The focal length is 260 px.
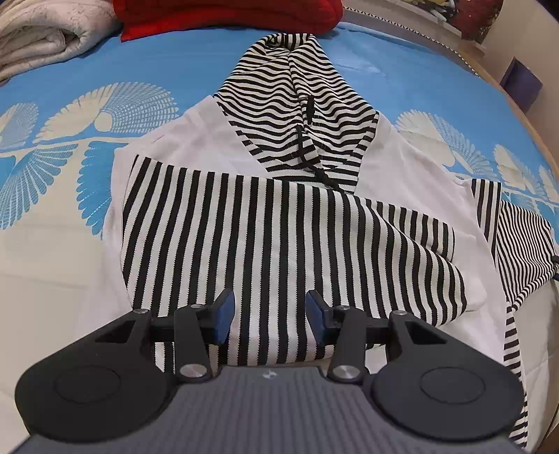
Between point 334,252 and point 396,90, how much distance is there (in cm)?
47.0

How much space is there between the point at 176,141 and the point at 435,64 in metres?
0.920

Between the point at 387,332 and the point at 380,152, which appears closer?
the point at 387,332

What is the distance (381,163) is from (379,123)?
61mm

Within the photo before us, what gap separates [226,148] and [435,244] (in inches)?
10.62

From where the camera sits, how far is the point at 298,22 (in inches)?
19.39

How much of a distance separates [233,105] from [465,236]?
0.357 meters

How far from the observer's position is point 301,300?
0.712ft

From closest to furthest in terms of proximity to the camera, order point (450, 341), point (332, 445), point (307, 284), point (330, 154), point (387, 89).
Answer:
point (332, 445) < point (450, 341) < point (307, 284) < point (330, 154) < point (387, 89)

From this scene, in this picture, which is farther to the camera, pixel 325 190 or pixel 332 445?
pixel 325 190

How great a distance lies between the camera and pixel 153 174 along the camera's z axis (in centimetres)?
25.6

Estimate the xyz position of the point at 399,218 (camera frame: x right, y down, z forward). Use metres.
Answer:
(0.141, -0.014, 0.269)

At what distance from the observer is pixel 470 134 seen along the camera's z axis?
1.546 feet

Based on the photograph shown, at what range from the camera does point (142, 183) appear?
249 mm

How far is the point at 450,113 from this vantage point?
0.494 meters

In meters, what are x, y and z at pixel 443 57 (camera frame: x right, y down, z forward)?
(0.701, -0.715, 0.712)

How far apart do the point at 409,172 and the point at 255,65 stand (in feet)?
1.038

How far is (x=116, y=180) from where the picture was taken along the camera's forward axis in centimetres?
24.7

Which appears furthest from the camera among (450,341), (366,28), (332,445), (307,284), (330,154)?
(366,28)

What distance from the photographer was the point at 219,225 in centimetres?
24.3

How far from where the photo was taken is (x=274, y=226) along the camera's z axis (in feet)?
0.814

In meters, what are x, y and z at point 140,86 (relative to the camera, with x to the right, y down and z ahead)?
(-0.240, -0.262, 0.372)

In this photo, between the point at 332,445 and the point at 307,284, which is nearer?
the point at 332,445
